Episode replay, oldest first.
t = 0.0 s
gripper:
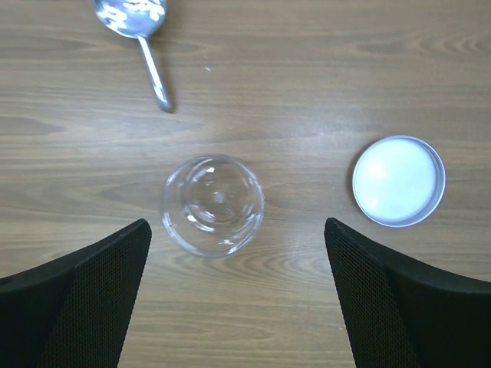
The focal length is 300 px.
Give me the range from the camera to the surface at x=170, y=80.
28.8 cm

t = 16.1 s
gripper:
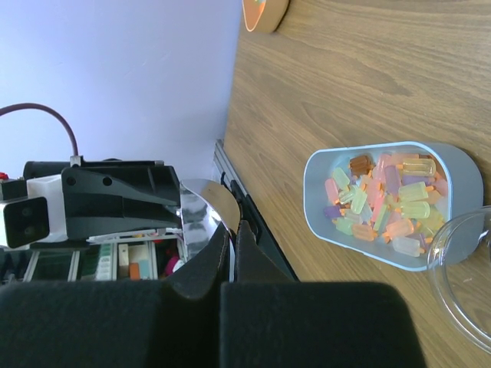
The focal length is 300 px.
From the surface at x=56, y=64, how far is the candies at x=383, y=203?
73.6 cm

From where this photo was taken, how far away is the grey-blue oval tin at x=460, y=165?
21.3 cm

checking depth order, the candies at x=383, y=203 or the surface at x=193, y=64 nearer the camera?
The candies at x=383, y=203

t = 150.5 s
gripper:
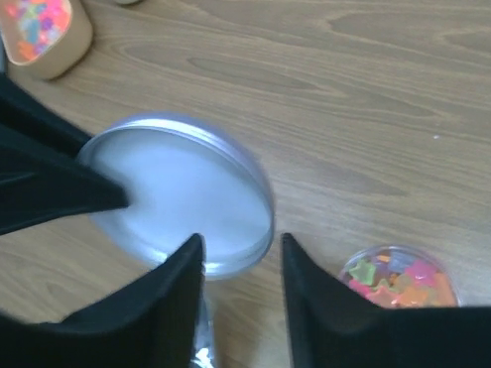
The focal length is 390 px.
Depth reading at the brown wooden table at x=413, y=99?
33.1 cm

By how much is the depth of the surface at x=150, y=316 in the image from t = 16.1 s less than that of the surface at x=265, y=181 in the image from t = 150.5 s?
10.9 cm

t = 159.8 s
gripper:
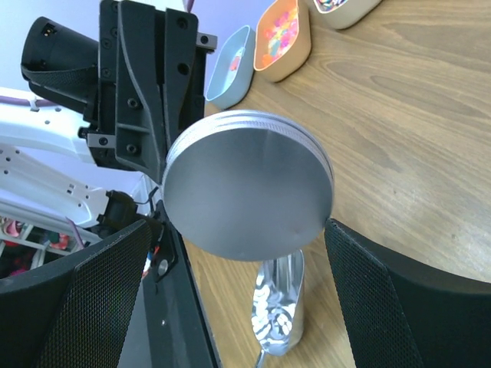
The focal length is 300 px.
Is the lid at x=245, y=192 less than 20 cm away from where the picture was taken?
Yes

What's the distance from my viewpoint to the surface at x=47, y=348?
7.4 cm

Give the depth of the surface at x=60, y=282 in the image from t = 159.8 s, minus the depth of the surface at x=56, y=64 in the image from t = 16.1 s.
-59.2 cm

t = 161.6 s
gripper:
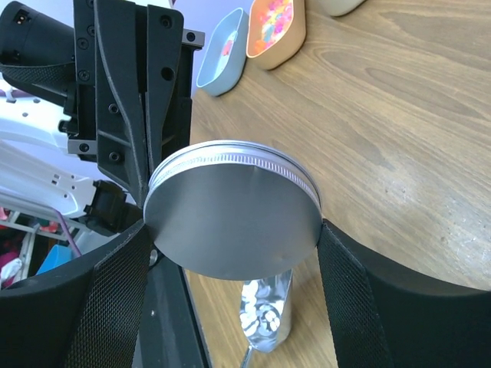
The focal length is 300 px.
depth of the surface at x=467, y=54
29.5 cm

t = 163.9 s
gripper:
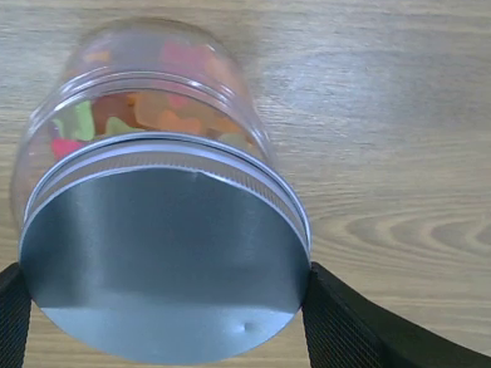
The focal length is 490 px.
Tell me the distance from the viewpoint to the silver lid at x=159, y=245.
12.3 cm

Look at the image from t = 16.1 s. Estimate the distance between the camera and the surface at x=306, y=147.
44.7 cm

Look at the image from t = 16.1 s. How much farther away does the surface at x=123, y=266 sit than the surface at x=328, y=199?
208.6 cm

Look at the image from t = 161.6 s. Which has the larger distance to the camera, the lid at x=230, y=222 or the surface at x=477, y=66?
The surface at x=477, y=66

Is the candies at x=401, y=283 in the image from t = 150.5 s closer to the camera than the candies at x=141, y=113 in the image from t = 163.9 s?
No

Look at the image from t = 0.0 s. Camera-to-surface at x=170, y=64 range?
28.6 cm

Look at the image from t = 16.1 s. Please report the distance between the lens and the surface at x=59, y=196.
27.1 cm

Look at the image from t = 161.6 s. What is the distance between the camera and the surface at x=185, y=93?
21.1 cm

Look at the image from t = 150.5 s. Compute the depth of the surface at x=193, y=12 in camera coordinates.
45.2 cm

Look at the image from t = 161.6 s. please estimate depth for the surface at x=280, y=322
28.2 cm

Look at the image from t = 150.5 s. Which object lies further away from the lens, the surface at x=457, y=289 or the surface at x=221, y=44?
The surface at x=221, y=44

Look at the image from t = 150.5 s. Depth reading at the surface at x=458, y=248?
28.6 cm

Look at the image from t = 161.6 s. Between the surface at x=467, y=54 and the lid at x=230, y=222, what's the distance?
31.5 cm

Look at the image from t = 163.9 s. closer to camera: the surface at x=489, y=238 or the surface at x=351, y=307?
The surface at x=351, y=307

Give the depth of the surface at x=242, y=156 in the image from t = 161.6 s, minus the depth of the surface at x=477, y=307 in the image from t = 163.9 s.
-16.6 cm

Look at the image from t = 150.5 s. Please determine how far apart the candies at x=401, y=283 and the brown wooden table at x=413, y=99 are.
15.9 cm

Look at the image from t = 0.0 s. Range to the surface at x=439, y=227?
29.4 cm

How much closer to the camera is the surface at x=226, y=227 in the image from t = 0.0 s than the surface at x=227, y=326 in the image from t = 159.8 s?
9.6 cm

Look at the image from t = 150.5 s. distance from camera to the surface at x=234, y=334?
33.2 cm

